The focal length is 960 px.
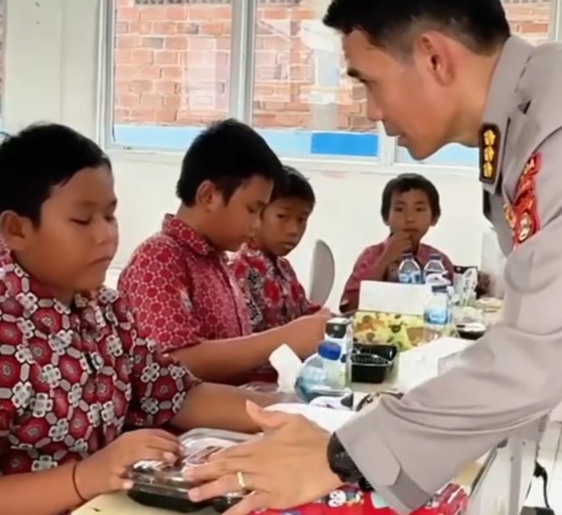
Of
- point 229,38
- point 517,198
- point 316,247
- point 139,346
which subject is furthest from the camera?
point 229,38

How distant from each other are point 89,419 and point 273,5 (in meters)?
3.83

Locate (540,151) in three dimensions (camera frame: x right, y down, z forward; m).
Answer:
(0.28, -0.11, 1.03)

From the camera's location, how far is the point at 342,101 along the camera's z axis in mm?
4904

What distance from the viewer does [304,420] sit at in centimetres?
118

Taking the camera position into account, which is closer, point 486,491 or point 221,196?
point 486,491

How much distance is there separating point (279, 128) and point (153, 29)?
2.87 ft

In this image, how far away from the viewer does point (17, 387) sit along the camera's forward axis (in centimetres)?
133

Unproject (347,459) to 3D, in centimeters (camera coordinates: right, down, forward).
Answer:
(8, 23, 109)

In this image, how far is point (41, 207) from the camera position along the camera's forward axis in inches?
58.0

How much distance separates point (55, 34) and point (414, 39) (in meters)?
4.21

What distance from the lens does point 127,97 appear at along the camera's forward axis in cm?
515

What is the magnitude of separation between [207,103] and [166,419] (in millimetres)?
3619

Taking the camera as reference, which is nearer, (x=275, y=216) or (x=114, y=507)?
(x=114, y=507)

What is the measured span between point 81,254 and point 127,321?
173 mm

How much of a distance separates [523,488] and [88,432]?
1.81 meters

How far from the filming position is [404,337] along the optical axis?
86.9 inches

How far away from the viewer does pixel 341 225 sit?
479cm

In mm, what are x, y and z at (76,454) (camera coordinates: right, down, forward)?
(-298, 287, 1393)

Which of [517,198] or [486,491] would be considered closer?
[517,198]

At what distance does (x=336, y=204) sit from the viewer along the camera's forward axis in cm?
479

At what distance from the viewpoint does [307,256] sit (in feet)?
15.8

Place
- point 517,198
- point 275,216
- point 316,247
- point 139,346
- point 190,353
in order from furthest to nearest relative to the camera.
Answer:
point 316,247 > point 275,216 > point 190,353 > point 139,346 > point 517,198
